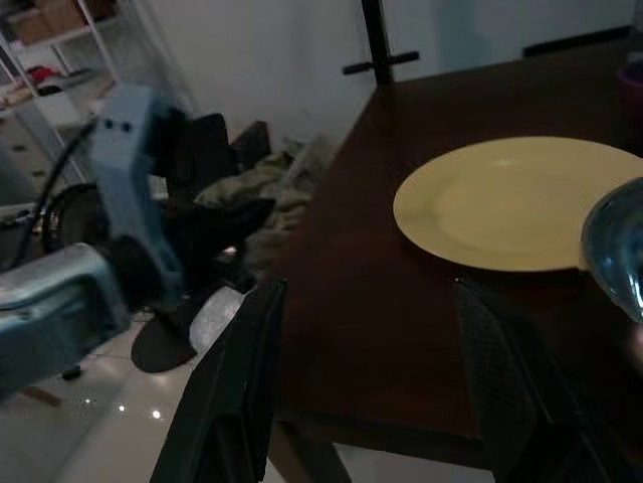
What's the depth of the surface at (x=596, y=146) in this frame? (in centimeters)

~35.8 cm.

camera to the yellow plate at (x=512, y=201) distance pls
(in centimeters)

~35.4 cm.

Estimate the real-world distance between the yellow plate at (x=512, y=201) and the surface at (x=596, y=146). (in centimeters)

~8.9 cm.

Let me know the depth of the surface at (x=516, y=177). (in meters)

~0.380 m.

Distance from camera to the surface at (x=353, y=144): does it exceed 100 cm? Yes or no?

No.

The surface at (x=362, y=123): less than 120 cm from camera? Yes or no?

Yes.

